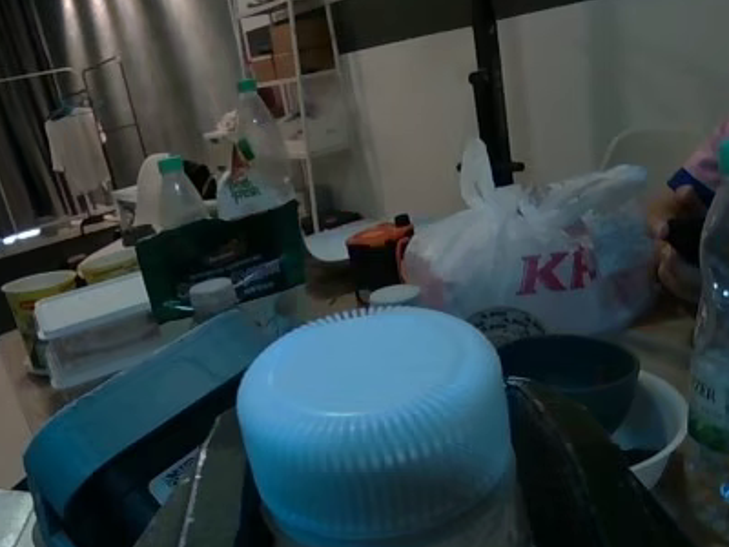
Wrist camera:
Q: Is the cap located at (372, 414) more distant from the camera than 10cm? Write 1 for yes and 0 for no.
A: 0
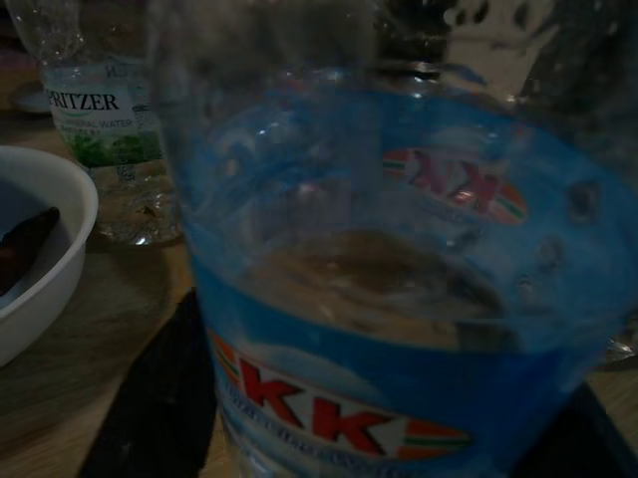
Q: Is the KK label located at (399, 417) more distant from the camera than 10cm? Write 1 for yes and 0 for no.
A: 0
